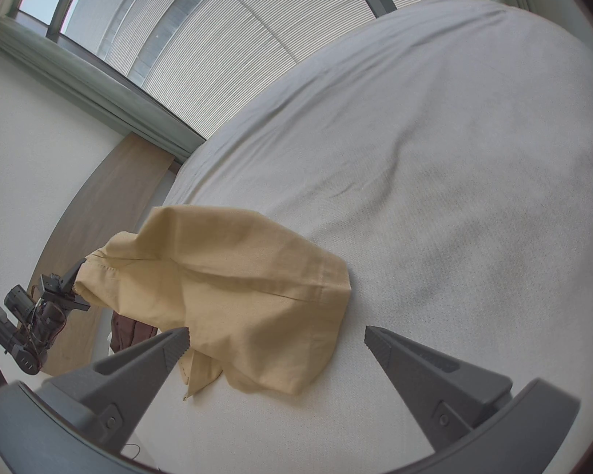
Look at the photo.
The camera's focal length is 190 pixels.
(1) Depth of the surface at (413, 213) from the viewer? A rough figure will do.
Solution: I'd estimate 6 inches.
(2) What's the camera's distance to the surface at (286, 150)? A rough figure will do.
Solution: It's roughly 13 inches from the lens.
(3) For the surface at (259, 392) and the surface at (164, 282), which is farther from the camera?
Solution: The surface at (164, 282) is the more distant one.
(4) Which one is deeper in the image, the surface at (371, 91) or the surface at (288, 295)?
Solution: I think the surface at (371, 91).
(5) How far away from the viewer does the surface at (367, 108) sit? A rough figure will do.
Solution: Maybe 10 inches.
